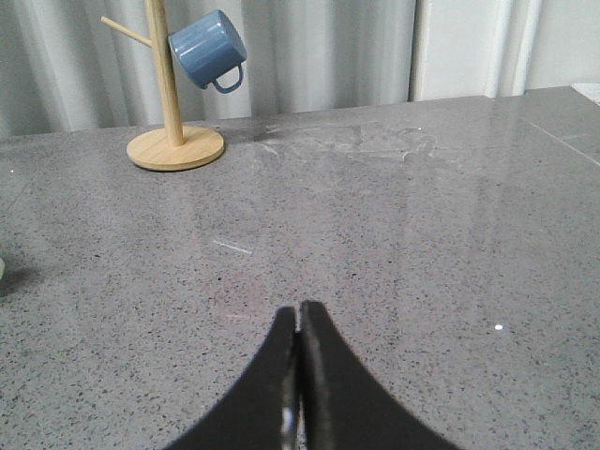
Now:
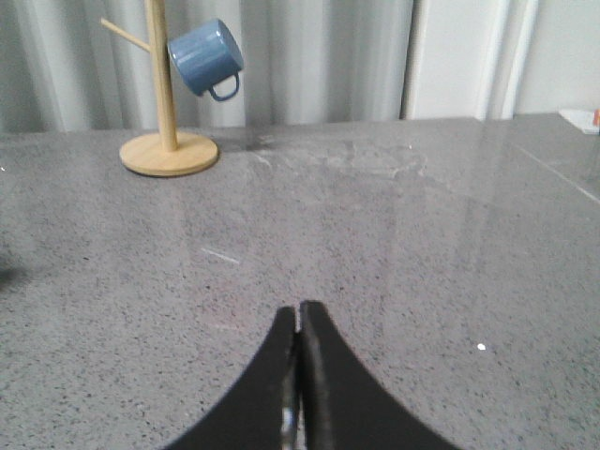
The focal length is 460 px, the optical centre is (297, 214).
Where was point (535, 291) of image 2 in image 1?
[553, 268]
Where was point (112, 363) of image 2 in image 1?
[127, 358]
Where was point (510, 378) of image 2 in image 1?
[529, 358]
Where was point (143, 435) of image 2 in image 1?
[160, 429]
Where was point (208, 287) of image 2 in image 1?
[220, 279]
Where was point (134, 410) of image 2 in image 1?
[150, 404]
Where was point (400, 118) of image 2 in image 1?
[408, 100]
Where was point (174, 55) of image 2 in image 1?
[176, 49]
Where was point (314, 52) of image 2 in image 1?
[317, 37]
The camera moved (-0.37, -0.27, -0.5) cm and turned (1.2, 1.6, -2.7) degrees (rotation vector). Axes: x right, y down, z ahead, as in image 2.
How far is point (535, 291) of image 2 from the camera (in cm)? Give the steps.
Match in image 1: (553, 268)
Lens distortion: small
Corrected for the turn = (553, 268) rotated by (-1.2, -1.6, 2.7) degrees = (534, 288)
Shift in y = 288 - 291 = -3 px, too small to triangulate
Estimated depth ≈ 39.6 cm
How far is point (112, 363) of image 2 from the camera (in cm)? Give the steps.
Match in image 1: (127, 358)
Lens distortion: small
Corrected for the turn = (127, 358) rotated by (-1.2, -1.6, 2.7) degrees = (104, 362)
Shift in x = 104 - 112 = -8 px, too small to triangulate
Estimated depth ≈ 32.2 cm
